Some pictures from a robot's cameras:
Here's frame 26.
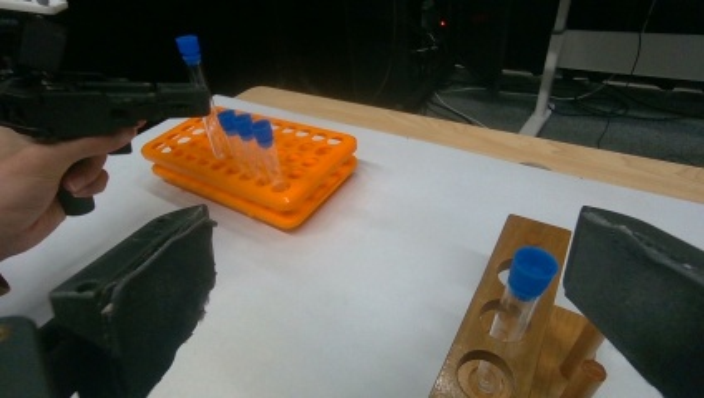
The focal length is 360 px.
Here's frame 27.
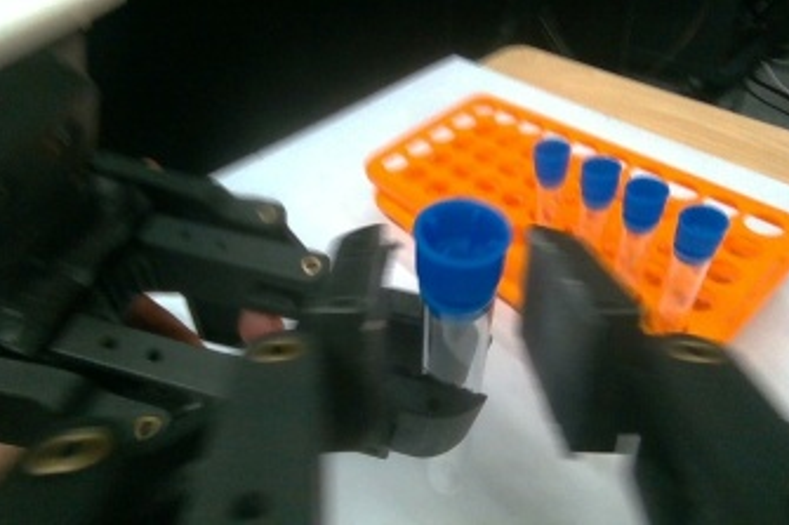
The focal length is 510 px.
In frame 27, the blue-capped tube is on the right.
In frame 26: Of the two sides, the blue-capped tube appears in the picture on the left.
